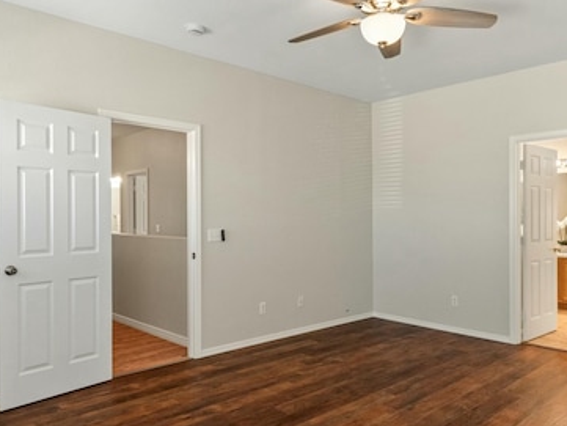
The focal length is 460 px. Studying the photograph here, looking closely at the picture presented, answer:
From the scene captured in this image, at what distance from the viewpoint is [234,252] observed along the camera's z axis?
4628 millimetres

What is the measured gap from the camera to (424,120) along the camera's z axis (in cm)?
549

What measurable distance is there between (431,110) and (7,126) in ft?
14.0

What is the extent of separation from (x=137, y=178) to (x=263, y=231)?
282 centimetres

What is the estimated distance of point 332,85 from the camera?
5285mm

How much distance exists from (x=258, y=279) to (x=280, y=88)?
6.75 feet

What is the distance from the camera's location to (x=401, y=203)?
5.73 meters

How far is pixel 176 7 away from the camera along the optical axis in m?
3.41

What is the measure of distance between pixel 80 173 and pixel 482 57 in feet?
11.9

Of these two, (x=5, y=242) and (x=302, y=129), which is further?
(x=302, y=129)

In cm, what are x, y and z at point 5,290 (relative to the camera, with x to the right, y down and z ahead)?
(-188, 53, 317)

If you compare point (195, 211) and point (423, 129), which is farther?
point (423, 129)

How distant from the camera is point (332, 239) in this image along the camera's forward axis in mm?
5546

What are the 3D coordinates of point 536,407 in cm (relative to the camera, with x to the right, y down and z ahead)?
(173, 133, 296)

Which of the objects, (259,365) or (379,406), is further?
(259,365)

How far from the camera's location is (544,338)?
15.7ft

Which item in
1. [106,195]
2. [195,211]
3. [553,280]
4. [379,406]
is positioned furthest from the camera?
[553,280]

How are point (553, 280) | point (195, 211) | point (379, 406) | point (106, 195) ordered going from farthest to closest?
point (553, 280) → point (195, 211) → point (106, 195) → point (379, 406)

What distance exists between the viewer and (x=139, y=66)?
4.04 metres

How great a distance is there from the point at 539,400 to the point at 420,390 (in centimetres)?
83

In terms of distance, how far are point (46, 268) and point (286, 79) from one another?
3064 mm

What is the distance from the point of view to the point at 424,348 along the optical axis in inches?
175

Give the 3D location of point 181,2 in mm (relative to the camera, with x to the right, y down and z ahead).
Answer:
(-698, -1445, 3333)
